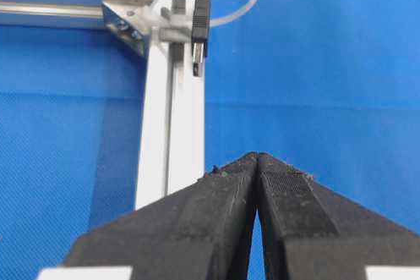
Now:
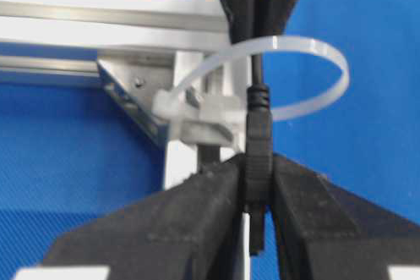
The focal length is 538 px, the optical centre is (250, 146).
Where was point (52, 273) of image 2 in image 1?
on the gripper
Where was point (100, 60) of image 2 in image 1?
[103, 1]
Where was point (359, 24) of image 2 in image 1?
out of view
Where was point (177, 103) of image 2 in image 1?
[155, 14]
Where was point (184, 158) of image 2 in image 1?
[161, 51]
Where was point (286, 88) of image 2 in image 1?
[231, 30]
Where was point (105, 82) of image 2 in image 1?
[106, 20]
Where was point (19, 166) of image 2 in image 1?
[49, 71]
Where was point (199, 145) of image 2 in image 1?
[171, 41]
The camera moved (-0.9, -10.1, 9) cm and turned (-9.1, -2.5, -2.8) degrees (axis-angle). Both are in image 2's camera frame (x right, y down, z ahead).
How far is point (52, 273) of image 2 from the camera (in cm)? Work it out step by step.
In image 1: it moves with the camera, so can't triangulate
Depth ≈ 6.8 cm
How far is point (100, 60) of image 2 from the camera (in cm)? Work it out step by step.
In image 1: (103, 1)
Lens distortion: small
With the camera's turn undone = (103, 1) rotated by (9.1, 2.5, 2.8) degrees = (130, -100)
Shift in y = -100 − 60 = -160 px
Pixels from centre = -100 − 146 = -246 px
Depth = (focal length × move down − pixels from centre × move ahead) / shift = (538 × (-10.1) − (-246) × 9) / (-160) = (-5433.8 − (-2214)) / (-160) = -3219.8 / (-160) = 20.1 cm
